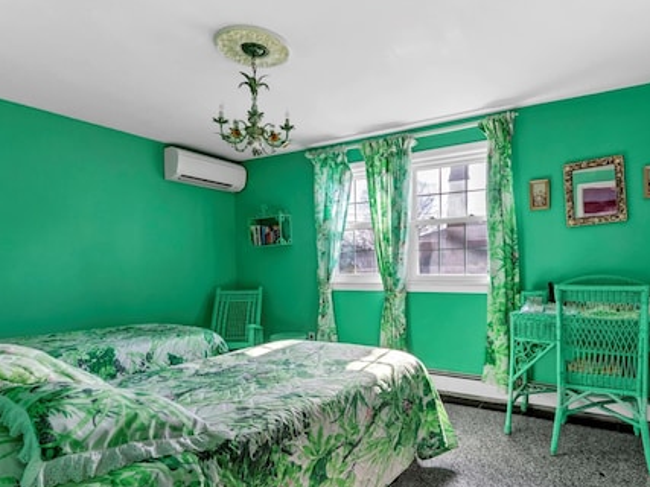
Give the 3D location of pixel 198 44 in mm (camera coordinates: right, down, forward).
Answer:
(-697, -1152, 2422)

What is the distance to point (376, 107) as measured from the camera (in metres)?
3.11

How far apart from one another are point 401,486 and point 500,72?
8.62 feet

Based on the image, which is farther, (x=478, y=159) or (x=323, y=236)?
(x=323, y=236)

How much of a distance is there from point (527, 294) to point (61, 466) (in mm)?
2852

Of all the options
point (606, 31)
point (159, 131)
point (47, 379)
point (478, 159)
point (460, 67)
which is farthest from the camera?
point (159, 131)

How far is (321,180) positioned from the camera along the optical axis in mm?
4070

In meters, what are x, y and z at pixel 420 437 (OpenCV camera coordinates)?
(0.52, 1.04, 1.92)

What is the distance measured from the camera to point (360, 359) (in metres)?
1.98

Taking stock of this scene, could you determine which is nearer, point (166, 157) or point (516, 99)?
point (516, 99)

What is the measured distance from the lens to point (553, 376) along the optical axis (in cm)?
265

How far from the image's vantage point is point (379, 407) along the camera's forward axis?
1.63 meters

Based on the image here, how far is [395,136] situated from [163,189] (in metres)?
2.42

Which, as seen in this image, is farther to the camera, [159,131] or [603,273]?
[159,131]

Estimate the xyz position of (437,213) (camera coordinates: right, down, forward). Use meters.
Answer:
(1.09, -0.28, 3.45)

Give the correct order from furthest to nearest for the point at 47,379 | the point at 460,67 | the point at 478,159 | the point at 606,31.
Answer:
the point at 478,159
the point at 460,67
the point at 606,31
the point at 47,379

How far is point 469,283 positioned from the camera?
10.3 ft

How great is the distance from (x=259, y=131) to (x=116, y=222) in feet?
7.18

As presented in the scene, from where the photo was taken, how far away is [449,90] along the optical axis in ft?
8.99

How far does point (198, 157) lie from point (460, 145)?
2.69m

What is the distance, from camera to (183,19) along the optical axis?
85.9 inches

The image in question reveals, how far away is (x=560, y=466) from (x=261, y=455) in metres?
1.83

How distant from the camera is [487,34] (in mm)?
2051
